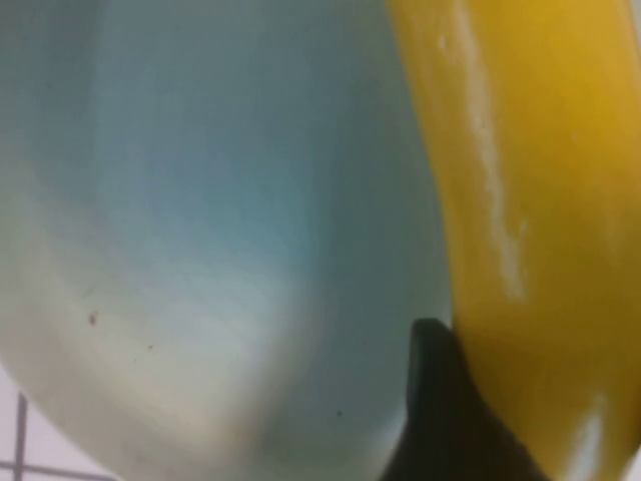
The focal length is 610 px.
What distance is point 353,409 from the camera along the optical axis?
0.582ft

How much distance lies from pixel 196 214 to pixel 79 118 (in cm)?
3.6

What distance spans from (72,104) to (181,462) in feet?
0.34

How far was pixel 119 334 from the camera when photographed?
0.17 meters

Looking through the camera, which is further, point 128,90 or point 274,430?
point 274,430

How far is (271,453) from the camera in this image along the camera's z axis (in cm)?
17.9

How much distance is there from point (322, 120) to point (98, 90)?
0.181ft

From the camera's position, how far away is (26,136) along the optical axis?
0.480 feet

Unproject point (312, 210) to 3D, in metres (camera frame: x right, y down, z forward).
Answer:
(-0.002, -0.011, 0.162)

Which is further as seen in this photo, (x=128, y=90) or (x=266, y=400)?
(x=266, y=400)

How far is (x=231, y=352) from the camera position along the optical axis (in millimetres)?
170

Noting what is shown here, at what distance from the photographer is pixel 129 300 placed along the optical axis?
0.16 meters

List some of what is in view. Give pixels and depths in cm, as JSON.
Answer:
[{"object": "plate", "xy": [200, 200], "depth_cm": 15.9}]

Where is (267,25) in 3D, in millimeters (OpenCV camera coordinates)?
(-12, -56, 150)

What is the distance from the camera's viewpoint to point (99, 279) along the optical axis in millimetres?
162

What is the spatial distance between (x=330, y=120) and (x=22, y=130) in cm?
7.4

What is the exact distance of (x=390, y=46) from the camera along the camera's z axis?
0.15 m
